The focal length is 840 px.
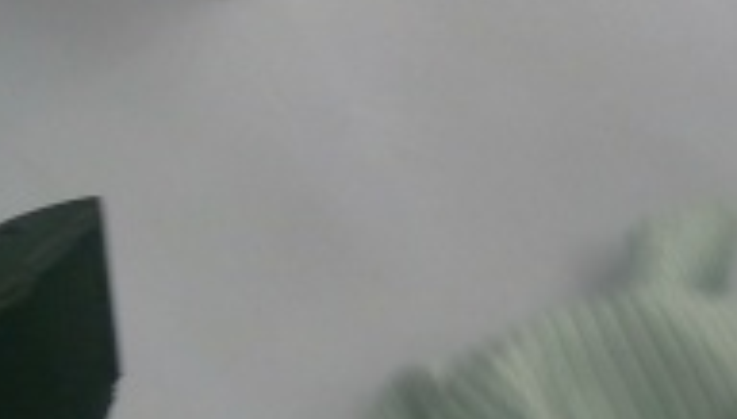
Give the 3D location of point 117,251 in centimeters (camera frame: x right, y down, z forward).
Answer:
(-5.4, 0.9, 18.3)

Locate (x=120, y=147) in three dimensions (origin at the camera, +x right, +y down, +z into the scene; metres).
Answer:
(-0.057, -0.014, 0.195)

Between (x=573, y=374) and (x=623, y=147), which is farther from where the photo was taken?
(x=623, y=147)

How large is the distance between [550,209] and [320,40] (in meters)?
0.07

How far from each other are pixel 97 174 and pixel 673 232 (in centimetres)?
12.7

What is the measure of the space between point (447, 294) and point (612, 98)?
6.6 cm

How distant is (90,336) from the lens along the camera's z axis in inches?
3.46

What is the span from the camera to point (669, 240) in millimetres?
172

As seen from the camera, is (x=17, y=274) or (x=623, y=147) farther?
(x=623, y=147)

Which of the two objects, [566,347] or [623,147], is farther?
[623,147]

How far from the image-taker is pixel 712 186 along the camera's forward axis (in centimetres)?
18.9

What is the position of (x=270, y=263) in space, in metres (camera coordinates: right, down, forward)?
(-0.021, 0.011, 0.181)

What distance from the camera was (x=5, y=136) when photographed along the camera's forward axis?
0.645 ft

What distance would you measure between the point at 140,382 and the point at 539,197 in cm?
9.4

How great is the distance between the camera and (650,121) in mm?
197

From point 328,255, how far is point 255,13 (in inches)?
2.76

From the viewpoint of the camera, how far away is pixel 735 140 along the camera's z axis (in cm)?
19.4

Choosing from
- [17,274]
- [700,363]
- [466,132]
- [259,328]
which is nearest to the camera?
[17,274]

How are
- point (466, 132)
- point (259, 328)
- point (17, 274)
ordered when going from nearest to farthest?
point (17, 274) < point (259, 328) < point (466, 132)

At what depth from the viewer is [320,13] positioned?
212 mm

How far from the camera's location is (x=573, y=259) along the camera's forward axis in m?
0.18

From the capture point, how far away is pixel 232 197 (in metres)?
0.19

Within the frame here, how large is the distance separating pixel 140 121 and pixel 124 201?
21 mm
